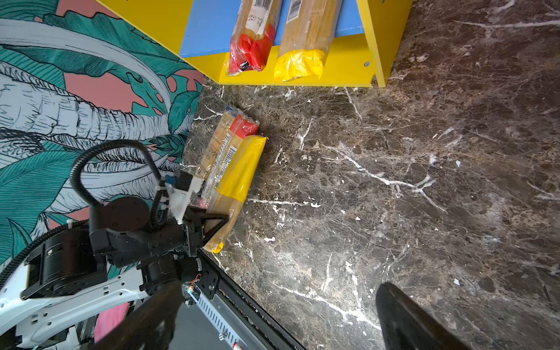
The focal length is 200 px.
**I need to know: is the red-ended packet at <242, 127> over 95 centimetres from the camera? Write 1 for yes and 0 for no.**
0

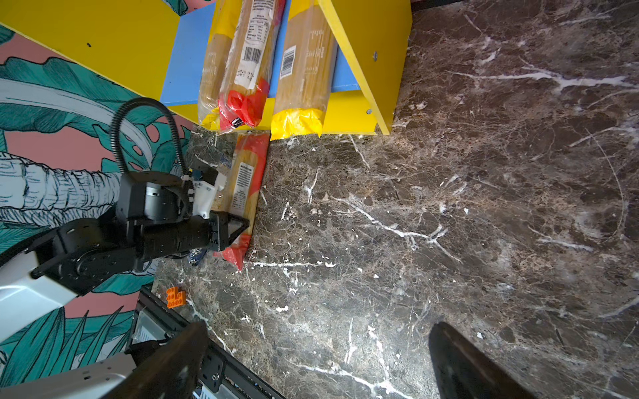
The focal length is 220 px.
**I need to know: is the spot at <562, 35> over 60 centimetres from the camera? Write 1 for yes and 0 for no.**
0

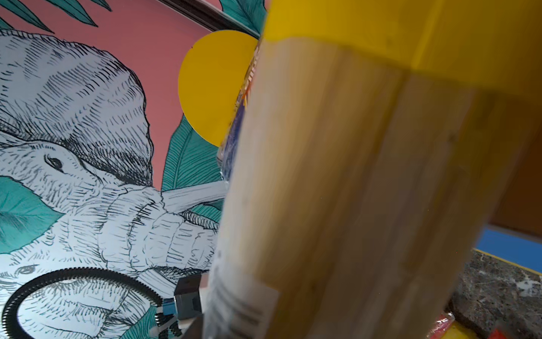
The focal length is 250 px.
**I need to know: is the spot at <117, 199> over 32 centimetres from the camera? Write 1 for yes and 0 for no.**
1

